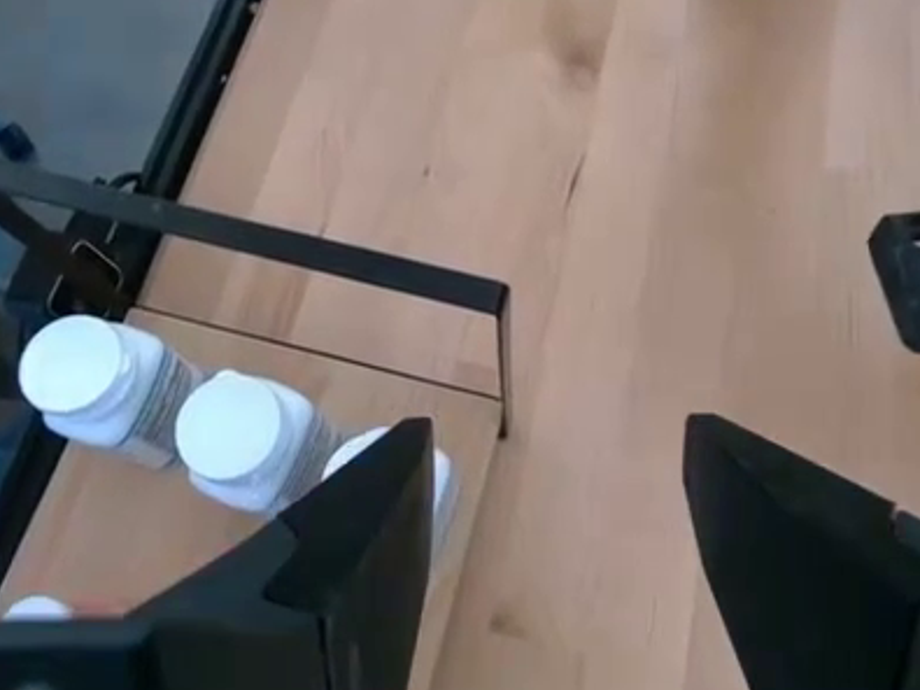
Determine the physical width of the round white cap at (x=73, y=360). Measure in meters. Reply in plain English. 0.038m or so.
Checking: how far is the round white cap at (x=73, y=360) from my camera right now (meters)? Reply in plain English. That's 0.287m.
